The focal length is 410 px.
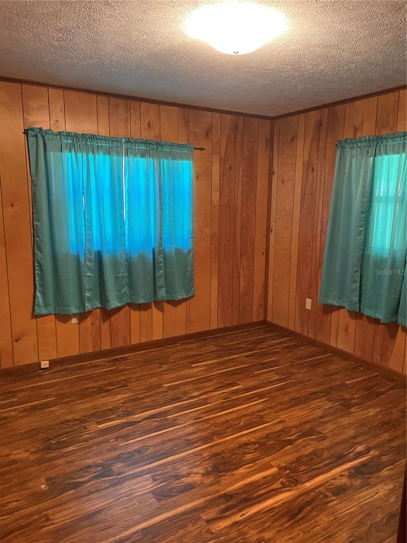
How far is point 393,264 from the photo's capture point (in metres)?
3.35

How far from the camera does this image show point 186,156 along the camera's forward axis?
4.00 metres

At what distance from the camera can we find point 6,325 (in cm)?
342

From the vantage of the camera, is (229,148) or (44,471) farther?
(229,148)

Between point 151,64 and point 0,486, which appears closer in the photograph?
point 0,486

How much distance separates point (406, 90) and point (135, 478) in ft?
11.1

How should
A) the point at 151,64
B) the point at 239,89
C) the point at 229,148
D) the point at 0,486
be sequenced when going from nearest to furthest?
the point at 0,486 < the point at 151,64 < the point at 239,89 < the point at 229,148

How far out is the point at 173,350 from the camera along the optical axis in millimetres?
4121

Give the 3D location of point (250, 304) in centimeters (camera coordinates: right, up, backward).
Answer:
(55, -39, -479)

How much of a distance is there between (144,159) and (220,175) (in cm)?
91

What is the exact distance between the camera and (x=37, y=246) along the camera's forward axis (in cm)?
342

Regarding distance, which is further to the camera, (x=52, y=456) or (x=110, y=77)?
(x=110, y=77)

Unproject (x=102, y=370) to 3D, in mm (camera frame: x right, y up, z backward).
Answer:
(-900, -880, -3639)

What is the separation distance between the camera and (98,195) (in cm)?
359

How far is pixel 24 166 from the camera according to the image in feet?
10.9

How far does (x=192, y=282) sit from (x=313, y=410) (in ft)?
6.01

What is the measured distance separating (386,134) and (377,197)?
51cm

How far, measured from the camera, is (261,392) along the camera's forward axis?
324cm

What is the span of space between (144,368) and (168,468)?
1427 millimetres

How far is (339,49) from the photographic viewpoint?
8.17ft

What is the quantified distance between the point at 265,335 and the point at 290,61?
284 centimetres

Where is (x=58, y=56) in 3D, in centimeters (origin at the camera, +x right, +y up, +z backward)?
(-95, 141, -268)

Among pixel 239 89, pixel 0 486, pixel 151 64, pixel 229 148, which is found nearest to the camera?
pixel 0 486
